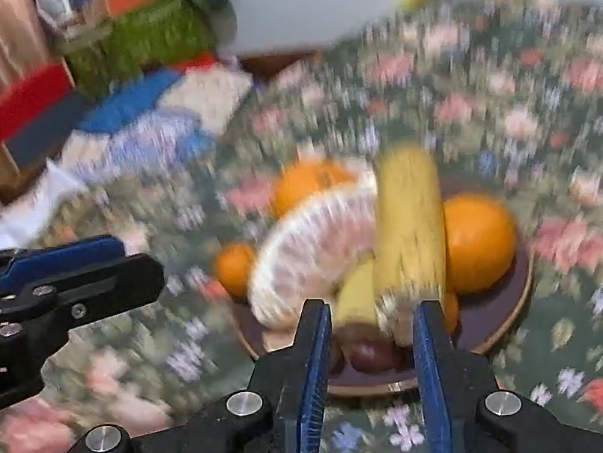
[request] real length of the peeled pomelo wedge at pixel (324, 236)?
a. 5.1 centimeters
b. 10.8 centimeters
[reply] b.
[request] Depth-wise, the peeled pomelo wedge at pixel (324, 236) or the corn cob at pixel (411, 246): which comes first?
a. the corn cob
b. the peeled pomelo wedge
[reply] a.
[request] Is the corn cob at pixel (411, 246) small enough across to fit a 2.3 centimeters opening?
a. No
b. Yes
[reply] a.
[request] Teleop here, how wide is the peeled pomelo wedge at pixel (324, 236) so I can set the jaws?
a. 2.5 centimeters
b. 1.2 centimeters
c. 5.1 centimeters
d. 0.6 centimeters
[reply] c.
